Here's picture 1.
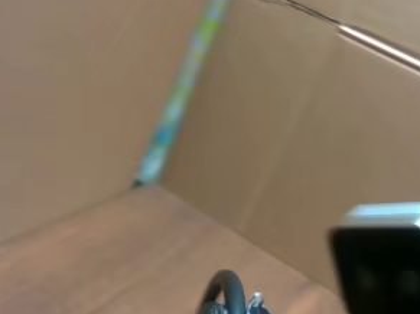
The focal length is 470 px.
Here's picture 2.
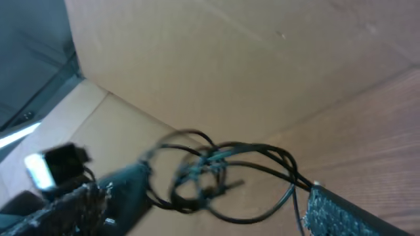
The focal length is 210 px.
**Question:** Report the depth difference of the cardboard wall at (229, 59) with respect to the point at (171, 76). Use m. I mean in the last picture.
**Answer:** -0.149

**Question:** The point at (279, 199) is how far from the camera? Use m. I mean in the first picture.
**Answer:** 0.892

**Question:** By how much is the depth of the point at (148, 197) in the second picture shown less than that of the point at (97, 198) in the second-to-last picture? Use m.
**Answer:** 0.628

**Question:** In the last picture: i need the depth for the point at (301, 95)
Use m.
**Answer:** 0.547

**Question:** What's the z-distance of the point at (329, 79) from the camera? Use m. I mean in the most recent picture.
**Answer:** 0.474

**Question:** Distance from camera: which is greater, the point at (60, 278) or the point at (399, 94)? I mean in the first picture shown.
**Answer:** point at (399, 94)

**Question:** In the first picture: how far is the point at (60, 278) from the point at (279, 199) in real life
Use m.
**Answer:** 0.421

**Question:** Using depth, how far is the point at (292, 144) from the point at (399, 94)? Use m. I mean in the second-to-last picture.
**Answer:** 0.207

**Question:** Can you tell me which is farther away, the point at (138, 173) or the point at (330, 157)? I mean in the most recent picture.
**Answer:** point at (330, 157)

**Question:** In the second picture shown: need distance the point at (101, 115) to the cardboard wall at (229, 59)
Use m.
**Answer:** 0.757

